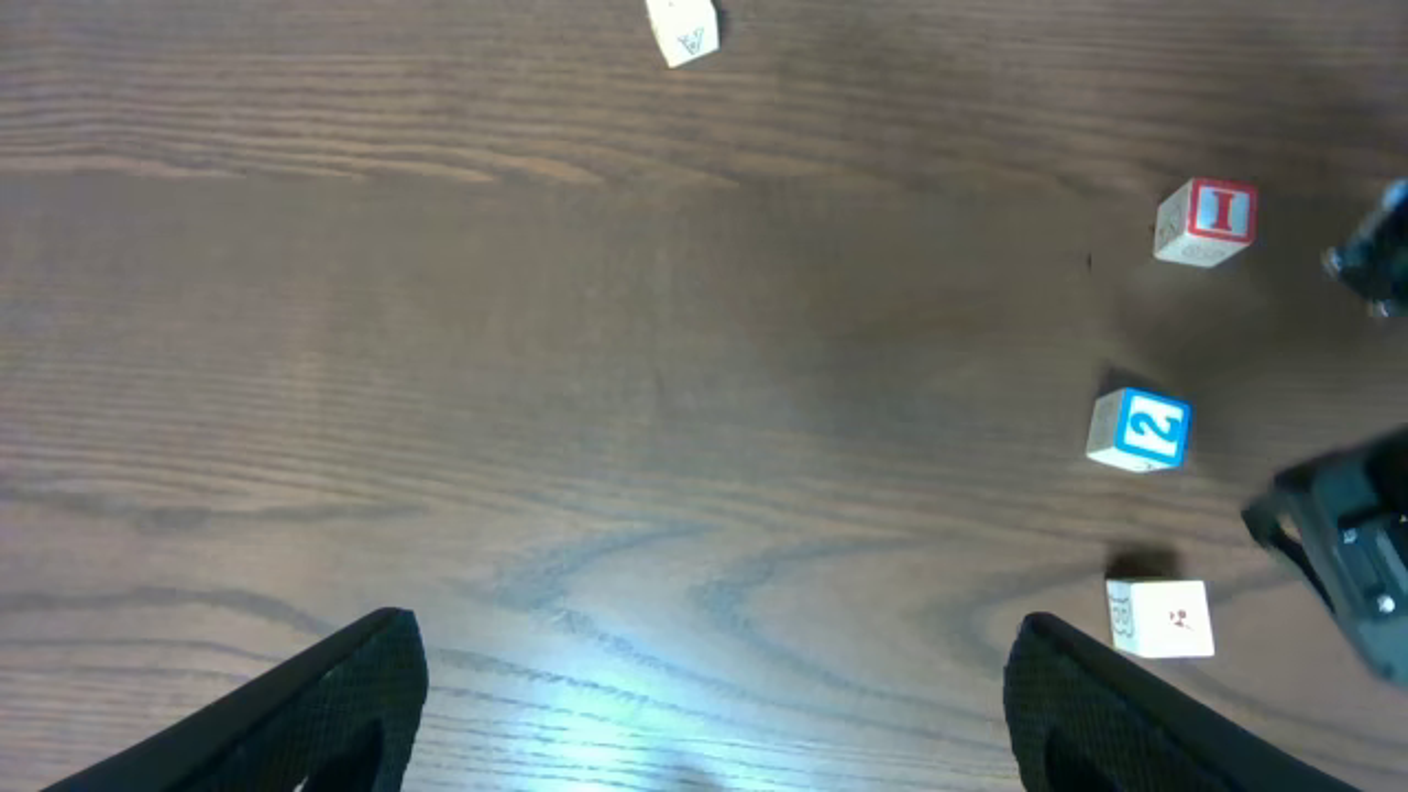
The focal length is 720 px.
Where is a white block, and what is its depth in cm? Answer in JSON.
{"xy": [1160, 619], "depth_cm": 30.2}
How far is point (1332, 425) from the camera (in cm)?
34.0
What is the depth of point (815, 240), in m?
0.376
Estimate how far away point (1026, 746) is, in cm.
9.1
